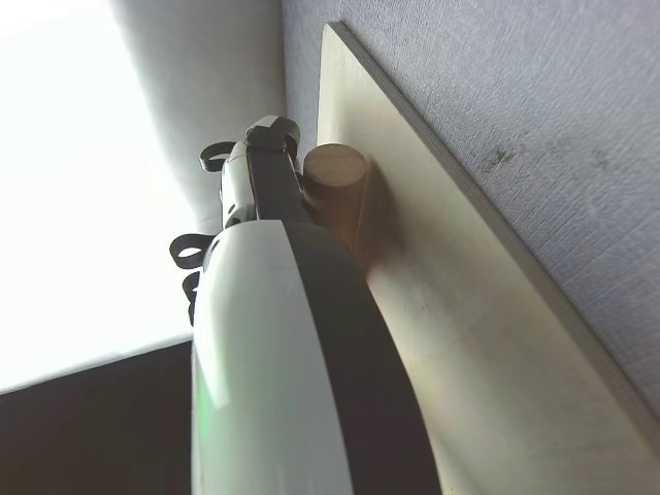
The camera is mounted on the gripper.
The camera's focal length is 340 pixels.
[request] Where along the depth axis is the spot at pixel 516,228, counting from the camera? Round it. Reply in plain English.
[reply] Roughly 3 inches.
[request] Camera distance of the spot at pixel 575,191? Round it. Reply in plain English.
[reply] Close to 3 inches.
